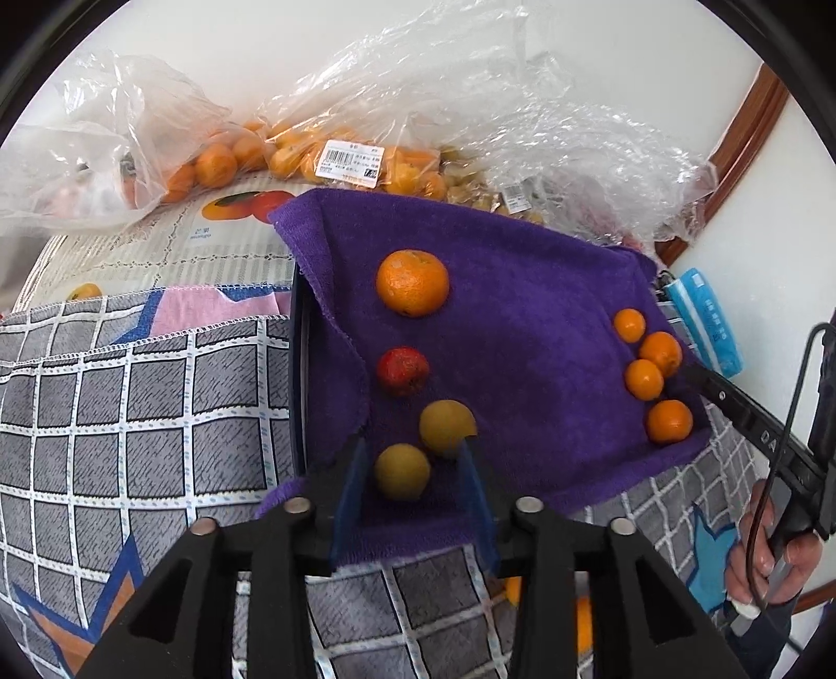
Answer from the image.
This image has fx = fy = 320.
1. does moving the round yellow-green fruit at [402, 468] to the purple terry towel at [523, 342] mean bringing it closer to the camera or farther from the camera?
farther
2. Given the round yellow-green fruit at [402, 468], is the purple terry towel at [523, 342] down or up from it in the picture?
up
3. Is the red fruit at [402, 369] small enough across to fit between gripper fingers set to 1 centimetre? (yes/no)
No
